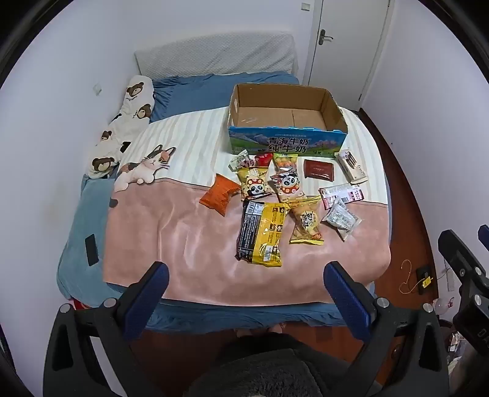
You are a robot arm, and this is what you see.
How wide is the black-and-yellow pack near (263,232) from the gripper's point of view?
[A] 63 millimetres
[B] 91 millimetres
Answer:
[B] 91 millimetres
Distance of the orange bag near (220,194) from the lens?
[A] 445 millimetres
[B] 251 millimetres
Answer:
[A] 445 millimetres
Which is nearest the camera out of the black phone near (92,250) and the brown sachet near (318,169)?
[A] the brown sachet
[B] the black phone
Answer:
[A] the brown sachet
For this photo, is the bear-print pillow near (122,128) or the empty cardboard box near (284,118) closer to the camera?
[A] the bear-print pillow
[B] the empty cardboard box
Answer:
[B] the empty cardboard box
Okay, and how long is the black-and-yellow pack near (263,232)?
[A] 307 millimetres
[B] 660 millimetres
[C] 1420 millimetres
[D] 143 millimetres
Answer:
[D] 143 millimetres
